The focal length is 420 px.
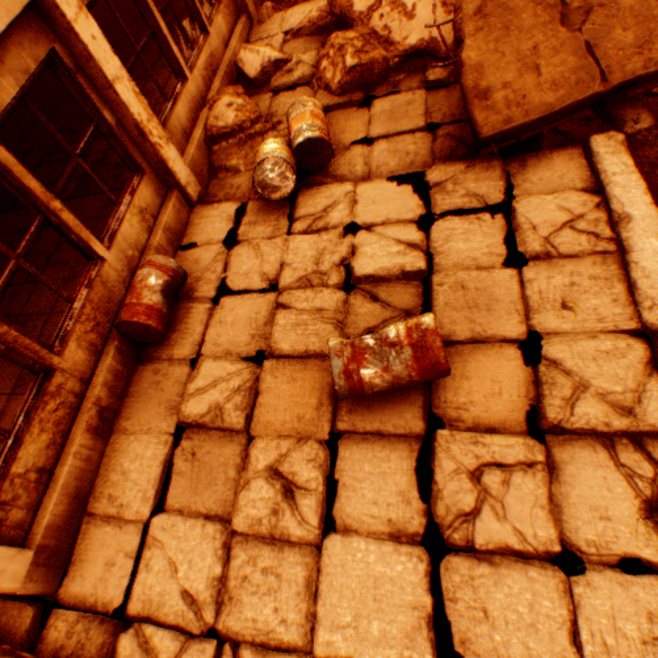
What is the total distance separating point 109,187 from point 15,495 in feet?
15.5

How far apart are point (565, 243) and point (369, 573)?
3391mm

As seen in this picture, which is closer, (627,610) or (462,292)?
(627,610)

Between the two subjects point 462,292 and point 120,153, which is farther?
point 120,153

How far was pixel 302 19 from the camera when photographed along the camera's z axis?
7.95 meters

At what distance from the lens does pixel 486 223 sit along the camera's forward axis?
15.1 feet

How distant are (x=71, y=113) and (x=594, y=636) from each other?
1090 cm

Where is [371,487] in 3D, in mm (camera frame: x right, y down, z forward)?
(336, 1312, 3481)

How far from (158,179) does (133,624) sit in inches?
201

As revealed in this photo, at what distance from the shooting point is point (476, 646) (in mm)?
2814

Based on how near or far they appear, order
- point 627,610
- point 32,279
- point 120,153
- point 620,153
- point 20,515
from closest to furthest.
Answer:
point 627,610
point 20,515
point 620,153
point 120,153
point 32,279

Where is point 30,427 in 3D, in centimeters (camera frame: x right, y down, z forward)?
(-275, 91, 367)

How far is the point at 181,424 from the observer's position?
423 cm

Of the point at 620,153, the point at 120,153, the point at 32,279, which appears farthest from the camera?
the point at 32,279

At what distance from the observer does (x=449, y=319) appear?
4023 millimetres

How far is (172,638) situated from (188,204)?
524 cm

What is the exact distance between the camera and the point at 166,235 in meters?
5.55

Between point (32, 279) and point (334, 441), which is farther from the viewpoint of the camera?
point (32, 279)

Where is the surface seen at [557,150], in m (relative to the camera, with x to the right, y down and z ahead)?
(2.52, -1.98, 4.89)

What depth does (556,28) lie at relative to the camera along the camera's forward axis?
4686 millimetres

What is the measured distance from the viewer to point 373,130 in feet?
19.9

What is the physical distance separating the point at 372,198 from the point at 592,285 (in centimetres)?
256

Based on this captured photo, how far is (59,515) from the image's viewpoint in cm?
378
